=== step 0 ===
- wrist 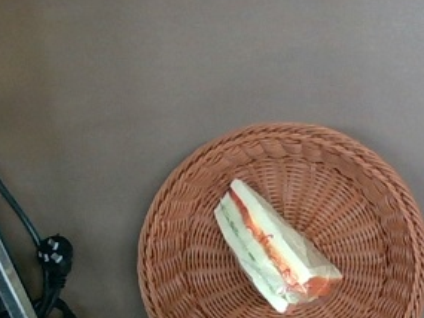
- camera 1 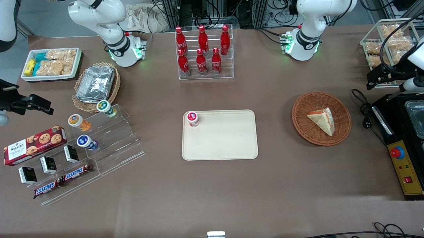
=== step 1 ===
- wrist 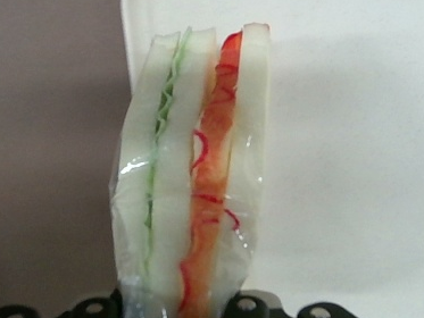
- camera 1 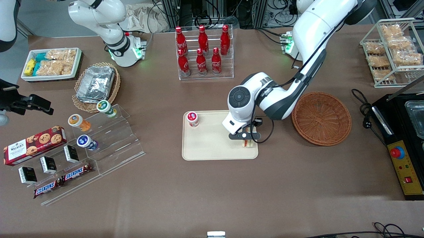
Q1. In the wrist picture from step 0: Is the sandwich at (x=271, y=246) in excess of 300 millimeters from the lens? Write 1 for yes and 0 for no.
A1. 1

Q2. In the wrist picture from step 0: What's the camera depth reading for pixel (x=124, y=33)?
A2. 633 millimeters.

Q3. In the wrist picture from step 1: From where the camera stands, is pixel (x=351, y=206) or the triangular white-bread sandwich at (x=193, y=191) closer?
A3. The triangular white-bread sandwich at (x=193, y=191).

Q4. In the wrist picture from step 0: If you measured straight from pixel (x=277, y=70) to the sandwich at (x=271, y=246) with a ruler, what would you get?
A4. 192 millimeters.

